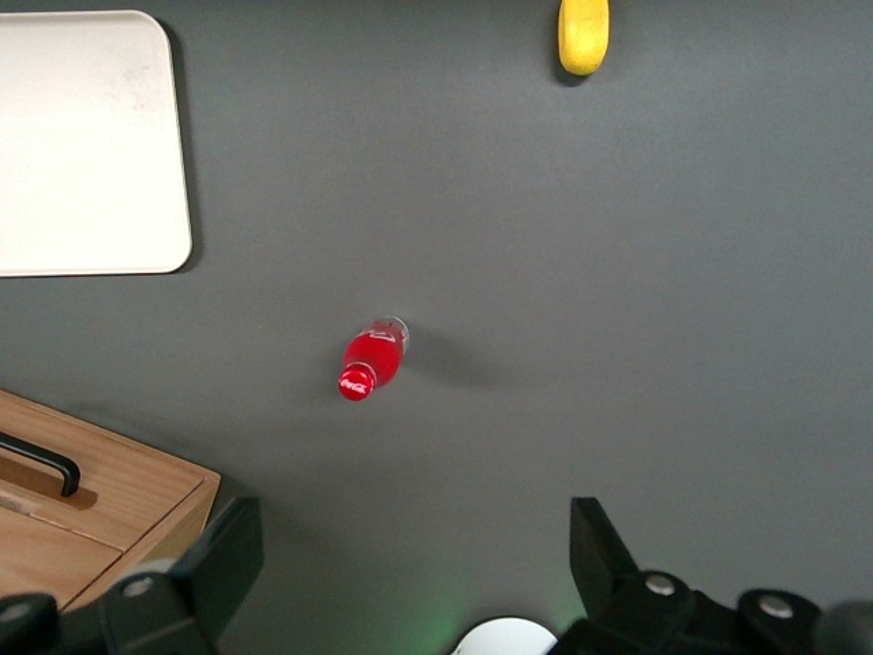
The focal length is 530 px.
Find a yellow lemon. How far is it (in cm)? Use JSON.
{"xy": [584, 36], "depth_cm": 47.6}
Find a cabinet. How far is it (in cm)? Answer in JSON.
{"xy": [123, 497], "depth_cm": 54.9}
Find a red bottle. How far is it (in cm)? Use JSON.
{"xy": [373, 360], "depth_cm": 47.7}
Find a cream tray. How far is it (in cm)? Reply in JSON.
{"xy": [82, 143], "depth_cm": 57.0}
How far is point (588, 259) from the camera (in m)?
0.587
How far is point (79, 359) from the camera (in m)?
0.614
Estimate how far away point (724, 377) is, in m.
0.614
